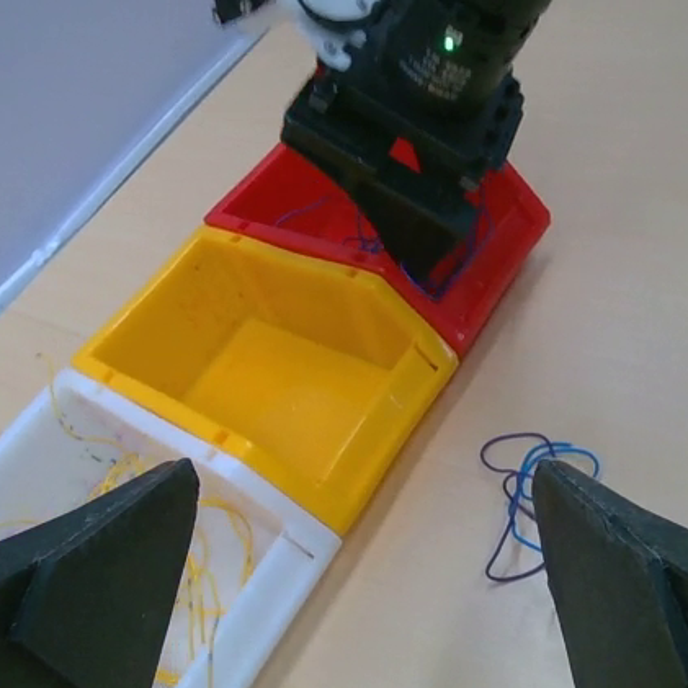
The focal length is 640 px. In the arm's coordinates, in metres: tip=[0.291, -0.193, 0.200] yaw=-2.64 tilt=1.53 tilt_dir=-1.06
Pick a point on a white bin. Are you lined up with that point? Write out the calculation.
White bin: pixel (36, 473)
Going straight down, the gripper lands at: (482, 668)
Offset right in the picture ≈ -0.225 m
Offset up in the picture ≈ 0.101 m
Picture right, in the arm's axes = (cos(yaw), sin(yaw)) = (cos(-2.64), sin(-2.64)) = (-0.877, -0.481)
Picture up, in the arm's axes = (-sin(yaw), cos(yaw)) = (0.481, -0.877)
Move = offset right · picture right + offset up · picture up = -0.225 · (-0.877, -0.481) + 0.101 · (0.481, -0.877) = (0.246, 0.020) m
Target = tip + move = (0.291, -0.193) + (0.246, 0.020) = (0.537, -0.173) m
Distance to move = √(0.246² + 0.020²) = 0.247 m
Lined up (within 0.02 m)? 0.247 ≥ 0.02, so no
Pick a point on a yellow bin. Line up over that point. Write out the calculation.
Yellow bin: pixel (288, 358)
Going straight down, the gripper lands at: (482, 668)
Offset right in the picture ≈ -0.107 m
Offset up in the picture ≈ 0.199 m
Picture right, in the arm's axes = (cos(yaw), sin(yaw)) = (cos(-2.64), sin(-2.64)) = (-0.877, -0.481)
Picture up, in the arm's axes = (-sin(yaw), cos(yaw)) = (0.481, -0.877)
Move = offset right · picture right + offset up · picture up = -0.107 · (-0.877, -0.481) + 0.199 · (0.481, -0.877) = (0.190, -0.123) m
Target = tip + move = (0.291, -0.193) + (0.190, -0.123) = (0.481, -0.316) m
Distance to move = √(0.190² + (-0.123)²) = 0.226 m
Already lined up (within 0.02 m)? 0.226 ≥ 0.02, so no
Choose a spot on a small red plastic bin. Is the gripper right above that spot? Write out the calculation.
Small red plastic bin: pixel (288, 205)
Going straight down, the gripper lands at: (482, 668)
Offset right in the picture ≈ -0.097 m
Offset up in the picture ≈ 0.297 m
Picture right, in the arm's axes = (cos(yaw), sin(yaw)) = (cos(-2.64), sin(-2.64)) = (-0.877, -0.481)
Picture up, in the arm's axes = (-sin(yaw), cos(yaw)) = (0.481, -0.877)
Move = offset right · picture right + offset up · picture up = -0.097 · (-0.877, -0.481) + 0.297 · (0.481, -0.877) = (0.228, -0.214) m
Target = tip + move = (0.291, -0.193) + (0.228, -0.214) = (0.519, -0.407) m
Distance to move = √(0.228² + (-0.214)²) = 0.313 m
Lined up (within 0.02 m)? 0.313 ≥ 0.02, so no
